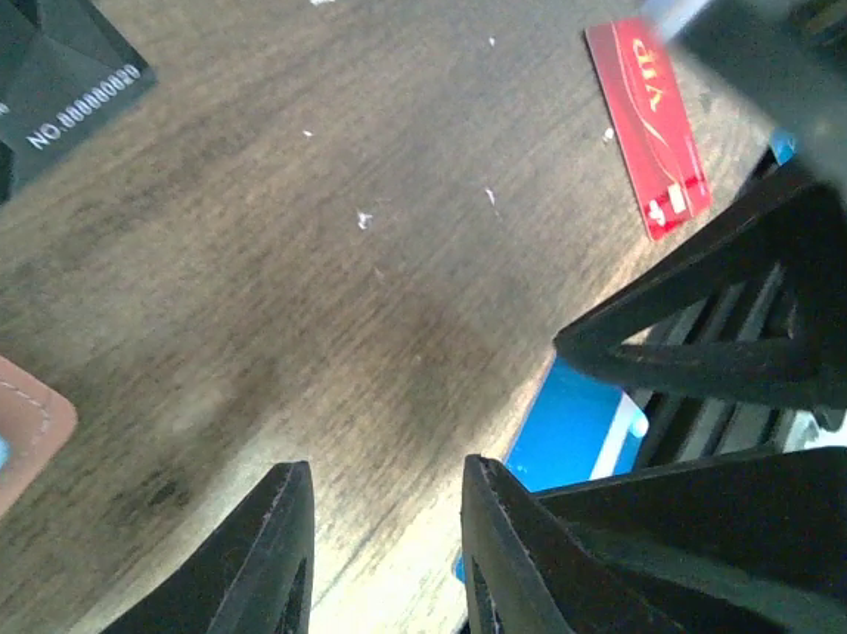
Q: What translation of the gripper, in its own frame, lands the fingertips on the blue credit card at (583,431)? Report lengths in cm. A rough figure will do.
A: Right by 7 cm, down by 5 cm and forward by 8 cm
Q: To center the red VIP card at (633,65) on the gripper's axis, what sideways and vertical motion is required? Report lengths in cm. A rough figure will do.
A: Right by 10 cm and up by 5 cm
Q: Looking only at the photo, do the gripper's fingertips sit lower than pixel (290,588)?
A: Nope
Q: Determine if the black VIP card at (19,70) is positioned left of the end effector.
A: Yep
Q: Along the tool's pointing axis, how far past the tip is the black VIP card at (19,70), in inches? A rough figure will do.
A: 2 in
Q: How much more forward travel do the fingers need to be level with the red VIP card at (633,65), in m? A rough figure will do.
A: 0.18 m
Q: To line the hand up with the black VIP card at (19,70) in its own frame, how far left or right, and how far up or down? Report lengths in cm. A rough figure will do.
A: Left by 7 cm and up by 6 cm
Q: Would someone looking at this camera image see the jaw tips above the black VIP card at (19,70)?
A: Nope
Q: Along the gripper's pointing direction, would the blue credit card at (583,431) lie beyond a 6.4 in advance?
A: Nope
